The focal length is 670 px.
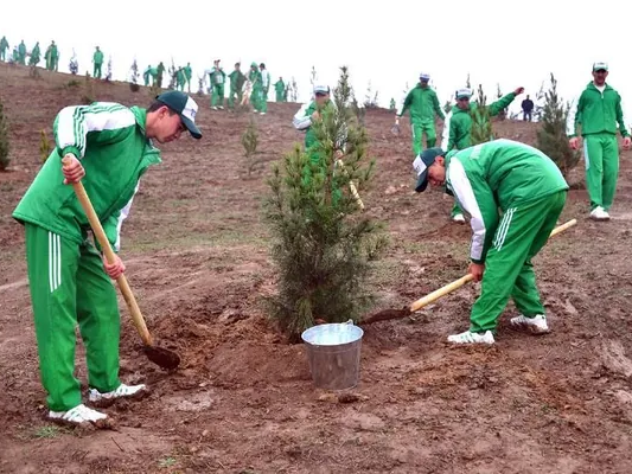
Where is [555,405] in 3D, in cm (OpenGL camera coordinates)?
(139, -98, -386)

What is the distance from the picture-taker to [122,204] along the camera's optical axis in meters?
3.91

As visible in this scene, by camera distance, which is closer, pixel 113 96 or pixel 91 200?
pixel 91 200

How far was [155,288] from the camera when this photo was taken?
672cm

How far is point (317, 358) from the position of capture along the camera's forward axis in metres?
4.03

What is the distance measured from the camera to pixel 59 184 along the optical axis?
357 centimetres

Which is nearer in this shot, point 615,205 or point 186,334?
point 186,334

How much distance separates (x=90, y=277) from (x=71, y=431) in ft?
2.84

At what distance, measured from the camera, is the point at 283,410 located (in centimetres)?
390

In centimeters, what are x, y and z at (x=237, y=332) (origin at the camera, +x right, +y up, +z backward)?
(-60, -73, -513)

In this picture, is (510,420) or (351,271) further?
(351,271)

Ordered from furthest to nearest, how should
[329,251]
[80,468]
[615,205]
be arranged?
[615,205] > [329,251] > [80,468]

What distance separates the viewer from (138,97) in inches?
1073

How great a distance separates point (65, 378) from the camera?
3626 millimetres

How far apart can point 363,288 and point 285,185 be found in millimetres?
967

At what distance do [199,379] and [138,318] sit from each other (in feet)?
2.06

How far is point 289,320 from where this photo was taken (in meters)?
4.83

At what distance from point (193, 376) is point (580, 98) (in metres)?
6.58

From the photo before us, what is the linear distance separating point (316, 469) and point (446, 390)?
3.68 ft

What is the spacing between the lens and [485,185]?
4.68m

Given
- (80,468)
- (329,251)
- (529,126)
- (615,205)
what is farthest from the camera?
(529,126)

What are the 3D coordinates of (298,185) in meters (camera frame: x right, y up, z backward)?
(-0.12, 0.35, -4.52)

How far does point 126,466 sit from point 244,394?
106 centimetres
